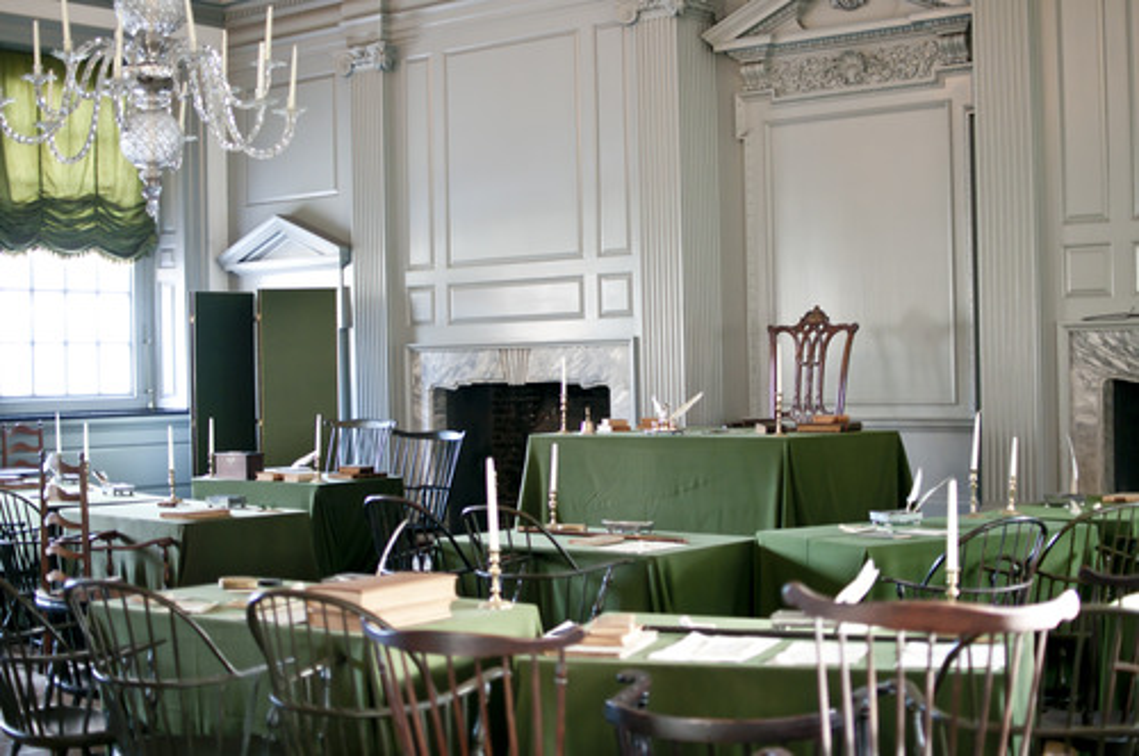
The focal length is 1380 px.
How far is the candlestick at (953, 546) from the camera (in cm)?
302.6
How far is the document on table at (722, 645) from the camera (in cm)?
310.7
